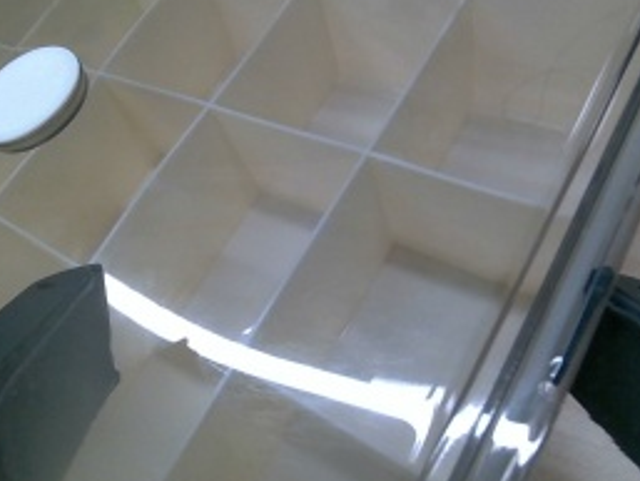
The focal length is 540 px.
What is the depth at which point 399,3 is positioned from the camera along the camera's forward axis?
0.585 feet

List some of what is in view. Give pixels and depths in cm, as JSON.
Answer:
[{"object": "disc", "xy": [26, 95], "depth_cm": 14.3}]

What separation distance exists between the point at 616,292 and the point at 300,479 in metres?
0.102

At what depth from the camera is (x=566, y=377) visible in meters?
0.077

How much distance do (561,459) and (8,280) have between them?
0.183m

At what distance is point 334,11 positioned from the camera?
0.635 ft

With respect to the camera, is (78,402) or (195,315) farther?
(195,315)

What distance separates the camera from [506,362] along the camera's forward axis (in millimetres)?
78

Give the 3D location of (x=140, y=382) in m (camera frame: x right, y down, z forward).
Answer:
(-0.061, 0.048, 0.178)

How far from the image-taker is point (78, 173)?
0.195m

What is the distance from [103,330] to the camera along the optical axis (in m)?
0.091

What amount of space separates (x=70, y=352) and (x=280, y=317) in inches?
2.44

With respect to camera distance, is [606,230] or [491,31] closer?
[606,230]

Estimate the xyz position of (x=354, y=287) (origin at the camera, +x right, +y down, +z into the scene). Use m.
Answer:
(0.010, 0.014, 0.165)

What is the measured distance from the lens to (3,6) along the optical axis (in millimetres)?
252

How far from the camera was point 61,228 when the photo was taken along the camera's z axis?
0.194 m

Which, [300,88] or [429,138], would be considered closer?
[429,138]

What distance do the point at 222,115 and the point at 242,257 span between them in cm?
5.1
